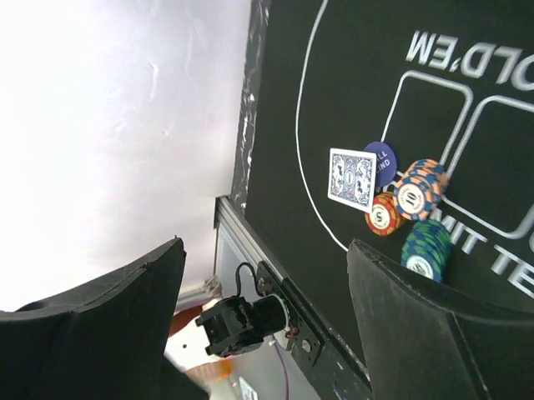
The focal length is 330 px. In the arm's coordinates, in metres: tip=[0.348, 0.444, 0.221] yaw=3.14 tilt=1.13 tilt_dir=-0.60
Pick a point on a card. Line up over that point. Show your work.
Card: at (353, 168)
Going straight down, the gripper lands at: (504, 186)
Error right in the picture ≈ -0.151 m
Error up in the picture ≈ -0.014 m (measured parallel to the ground, though from here the point appears above the landing spot)
Picture right, in the arm's axes = (cos(yaw), sin(yaw)) = (cos(3.14), sin(3.14)) = (-1.000, 0.002)
Picture up, in the arm's axes = (-sin(yaw), cos(yaw)) = (-0.002, -1.000)
Move = error right × picture right + error up × picture up = -0.151 × (-1.000, 0.002) + (-0.014) × (-0.002, -1.000) = (0.151, 0.014) m
Target = tip + move = (0.348, 0.444) + (0.151, 0.014) = (0.499, 0.458) m
Length of the move = √(0.151² + 0.014²) = 0.152 m
Lined up before moving (within 0.02 m)? 0.152 ≥ 0.02, so no
